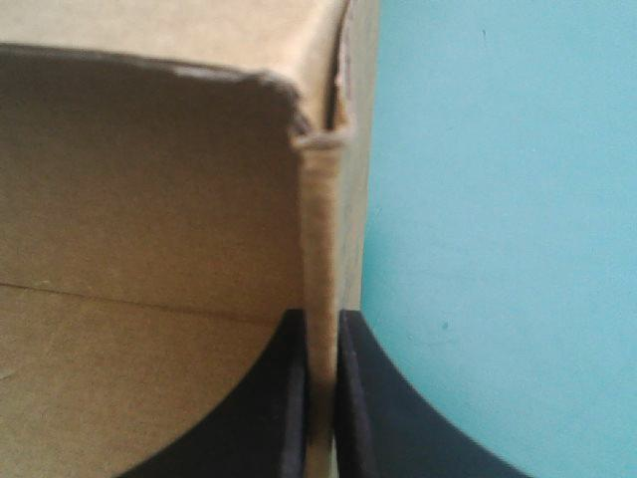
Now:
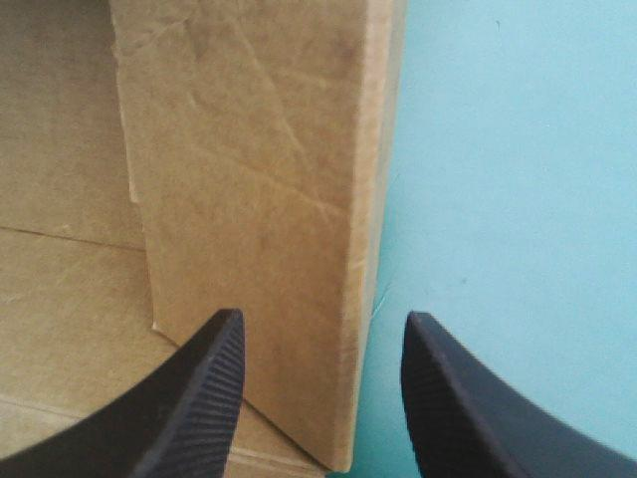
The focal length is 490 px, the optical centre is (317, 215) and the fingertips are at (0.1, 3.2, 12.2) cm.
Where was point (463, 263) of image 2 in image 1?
[445, 304]
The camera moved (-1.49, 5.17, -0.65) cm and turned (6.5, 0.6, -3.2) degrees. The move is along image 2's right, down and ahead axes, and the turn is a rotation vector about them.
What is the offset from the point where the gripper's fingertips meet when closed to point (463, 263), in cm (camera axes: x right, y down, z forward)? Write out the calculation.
Match in image 1: (445, 304)
Lens distortion: small
With the camera's turn undone = (445, 304) rotated by (-6.5, -0.6, 3.2) degrees = (436, 370)
Parallax in y = 370 − 263 = 107 px
Pixels from centre = 370 − 215 = 155 px
Depth = (focal length × move down − pixels from centre × move ahead) / parallax = (490 × 5.17 − 155 × (-0.65)) / 107 = (2533.3 − (-100.75)) / 107 = 2634.05 / 107 = 24.6 cm
Right of the camera = (x − centre x) × depth / focal length = (463 − 317) × 24.6 / 490 = 7.3 cm
Down from the camera = (y − centre y) × depth / focal length = (263 − 215) × 24.6 / 490 = 2.4 cm
From the fingertips = (right, down, depth) − fingertips = (7.3, 2.4, 24.6) − (0.1, 3.2, 12.2) = (7.2, -0.8, 12.4) cm
Between the fingers? no
